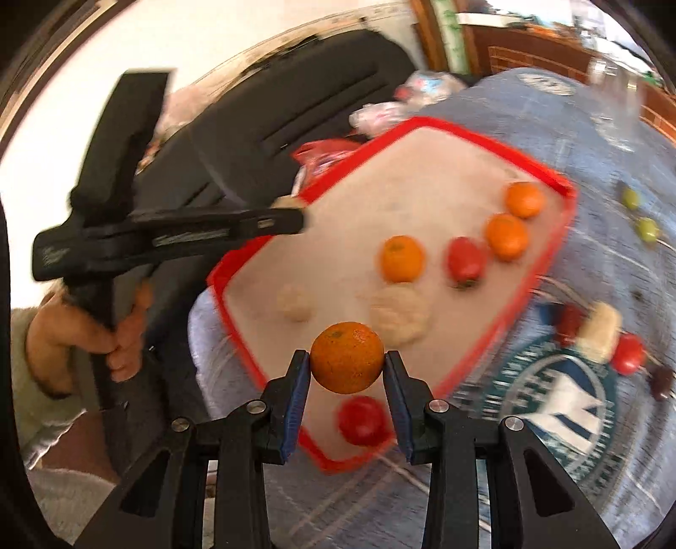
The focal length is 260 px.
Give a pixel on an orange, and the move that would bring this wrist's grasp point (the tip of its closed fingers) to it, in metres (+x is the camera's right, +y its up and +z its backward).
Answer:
(347, 357), offset (0.000, 0.007, 0.017)

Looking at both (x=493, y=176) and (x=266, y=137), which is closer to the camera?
(x=493, y=176)

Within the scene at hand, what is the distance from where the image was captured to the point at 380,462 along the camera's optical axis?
139 mm

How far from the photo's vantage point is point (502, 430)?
6.2 centimetres

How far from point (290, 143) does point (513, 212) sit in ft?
2.713

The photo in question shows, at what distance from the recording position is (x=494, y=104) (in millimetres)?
277

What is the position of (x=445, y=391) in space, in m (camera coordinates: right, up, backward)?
(0.055, -0.055, -0.127)

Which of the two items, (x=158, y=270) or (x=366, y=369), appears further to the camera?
(x=158, y=270)

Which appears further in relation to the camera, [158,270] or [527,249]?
[158,270]

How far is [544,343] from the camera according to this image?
137 mm

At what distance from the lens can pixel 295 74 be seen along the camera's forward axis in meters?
0.700

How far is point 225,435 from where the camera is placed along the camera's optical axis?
0.062 meters

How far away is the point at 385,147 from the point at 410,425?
0.276 m

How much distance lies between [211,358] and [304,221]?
0.147 meters

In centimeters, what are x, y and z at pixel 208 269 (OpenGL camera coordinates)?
(-48.8, 7.7, -83.6)

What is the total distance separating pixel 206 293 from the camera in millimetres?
269

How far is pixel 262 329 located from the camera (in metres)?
0.212

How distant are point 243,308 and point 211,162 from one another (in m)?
0.734
